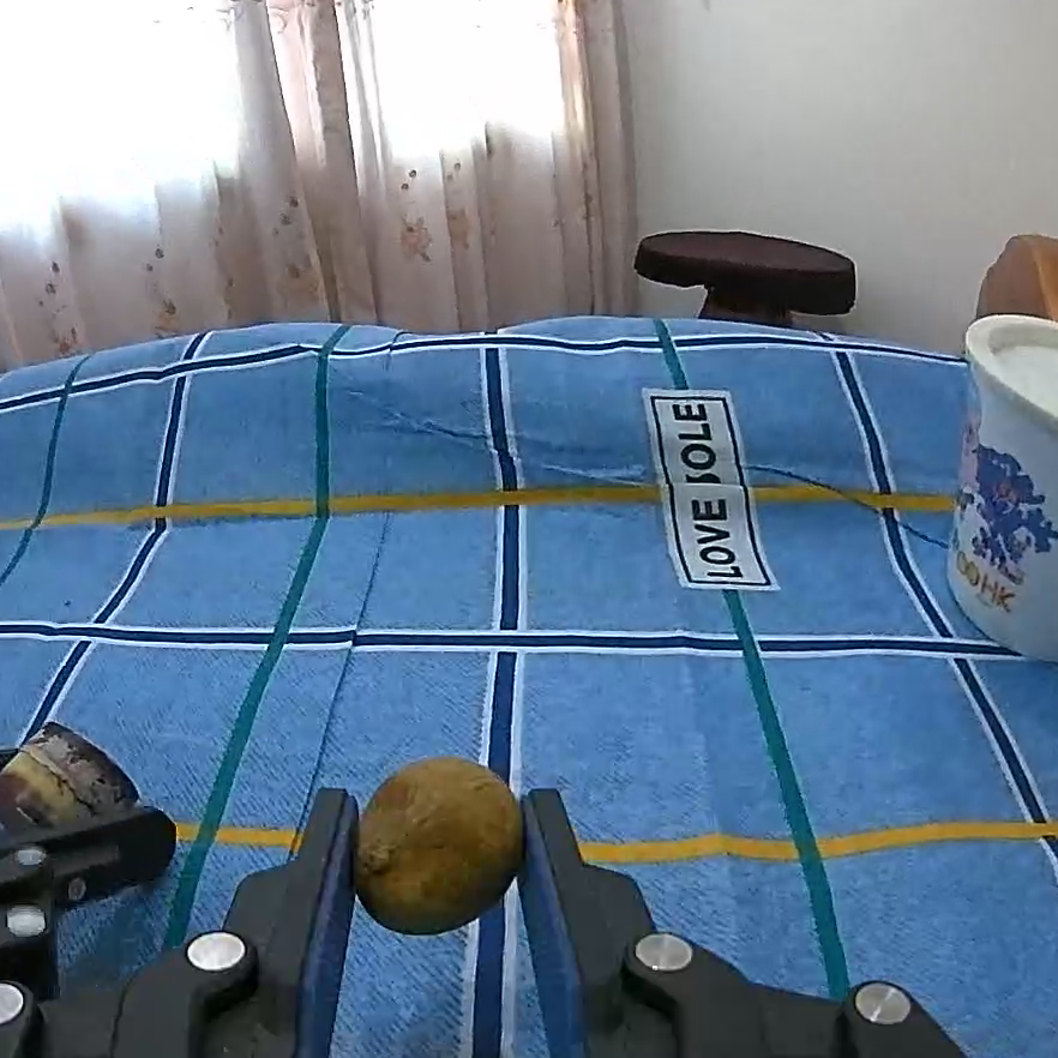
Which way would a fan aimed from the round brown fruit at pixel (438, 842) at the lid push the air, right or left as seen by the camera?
right
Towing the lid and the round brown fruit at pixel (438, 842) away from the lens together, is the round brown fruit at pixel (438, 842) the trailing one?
yes
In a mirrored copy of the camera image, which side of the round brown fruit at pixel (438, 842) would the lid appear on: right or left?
left
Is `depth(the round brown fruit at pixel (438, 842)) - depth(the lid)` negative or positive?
negative
